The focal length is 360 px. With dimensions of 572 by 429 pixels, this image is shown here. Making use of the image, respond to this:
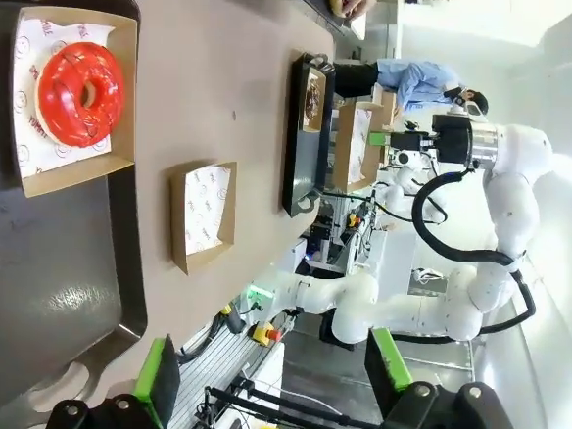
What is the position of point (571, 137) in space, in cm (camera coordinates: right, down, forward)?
(274.8, -75.9, 257.3)

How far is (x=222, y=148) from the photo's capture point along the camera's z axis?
0.576 meters

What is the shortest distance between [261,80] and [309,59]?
194 millimetres

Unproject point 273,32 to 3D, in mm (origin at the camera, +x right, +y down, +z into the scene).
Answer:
(-24, -374, 667)

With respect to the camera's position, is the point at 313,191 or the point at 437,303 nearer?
the point at 437,303

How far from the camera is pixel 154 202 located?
432 millimetres

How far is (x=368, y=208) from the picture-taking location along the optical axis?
2891 mm

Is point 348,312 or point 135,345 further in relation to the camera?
point 348,312

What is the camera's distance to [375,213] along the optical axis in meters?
2.954

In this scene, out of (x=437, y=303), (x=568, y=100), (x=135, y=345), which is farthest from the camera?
(x=568, y=100)

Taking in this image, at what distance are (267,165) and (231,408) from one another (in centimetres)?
78.2

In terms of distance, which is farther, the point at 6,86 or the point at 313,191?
the point at 313,191

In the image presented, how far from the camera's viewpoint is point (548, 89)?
3199 millimetres

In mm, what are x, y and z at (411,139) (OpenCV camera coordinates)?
(213, -127, 566)

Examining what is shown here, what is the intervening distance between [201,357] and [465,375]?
13.613 ft

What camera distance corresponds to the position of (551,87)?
3.129m

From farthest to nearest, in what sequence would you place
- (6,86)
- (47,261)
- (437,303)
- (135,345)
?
(437,303) → (135,345) → (47,261) → (6,86)

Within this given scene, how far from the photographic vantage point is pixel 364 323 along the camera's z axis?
0.977 meters

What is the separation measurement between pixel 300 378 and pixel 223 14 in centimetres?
423.7

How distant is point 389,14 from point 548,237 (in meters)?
3.000

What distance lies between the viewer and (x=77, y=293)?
0.323 meters

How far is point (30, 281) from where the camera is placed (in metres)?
0.266

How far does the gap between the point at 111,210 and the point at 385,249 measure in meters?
2.607
